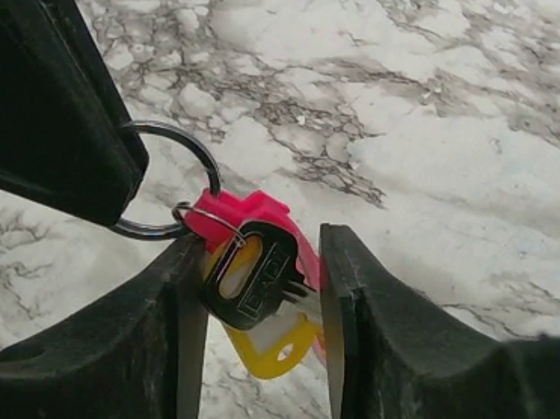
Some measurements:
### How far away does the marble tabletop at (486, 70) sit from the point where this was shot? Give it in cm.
Close to 40.1cm.

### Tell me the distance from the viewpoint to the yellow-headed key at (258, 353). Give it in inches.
Roughly 5.9in.

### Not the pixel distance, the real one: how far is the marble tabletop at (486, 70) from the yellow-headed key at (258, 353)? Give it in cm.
I get 32.1cm.

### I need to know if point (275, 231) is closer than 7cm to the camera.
No.

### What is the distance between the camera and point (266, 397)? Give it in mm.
The camera is 302mm from point (266, 397).

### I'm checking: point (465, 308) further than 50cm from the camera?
No.

